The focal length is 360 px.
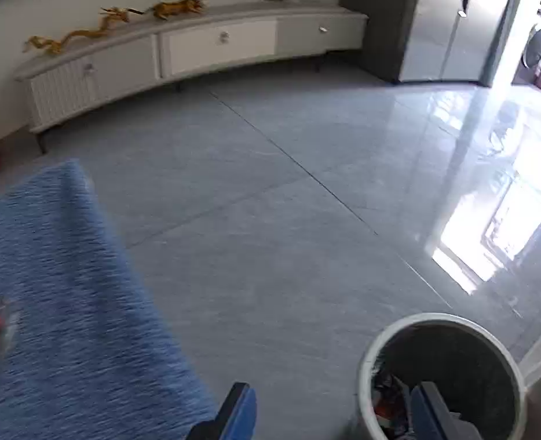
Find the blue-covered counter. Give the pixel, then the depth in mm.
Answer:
(67, 347), 213 mm

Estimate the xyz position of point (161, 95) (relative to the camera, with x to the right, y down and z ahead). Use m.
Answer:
(-0.579, -0.664, 1.727)

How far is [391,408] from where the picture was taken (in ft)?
1.537

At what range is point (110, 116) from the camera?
1.590 metres

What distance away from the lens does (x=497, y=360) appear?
15.79 inches

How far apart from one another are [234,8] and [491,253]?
1.633 m

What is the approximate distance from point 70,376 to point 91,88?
152.5 centimetres

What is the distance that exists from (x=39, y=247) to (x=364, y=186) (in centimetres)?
98.2

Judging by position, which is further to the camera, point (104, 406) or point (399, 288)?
point (399, 288)

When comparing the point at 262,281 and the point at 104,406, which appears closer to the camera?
the point at 104,406

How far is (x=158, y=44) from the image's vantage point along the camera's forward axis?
142.1 cm

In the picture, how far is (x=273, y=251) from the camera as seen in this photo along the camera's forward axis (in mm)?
901

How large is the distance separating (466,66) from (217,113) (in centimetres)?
167.7

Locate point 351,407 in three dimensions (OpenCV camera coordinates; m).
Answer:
(0.147, 0.353, 0.594)

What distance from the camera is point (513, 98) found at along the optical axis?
2.138 metres

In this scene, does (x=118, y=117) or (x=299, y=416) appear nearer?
(x=299, y=416)

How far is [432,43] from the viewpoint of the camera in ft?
5.727

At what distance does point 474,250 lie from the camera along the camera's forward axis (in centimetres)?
91.0
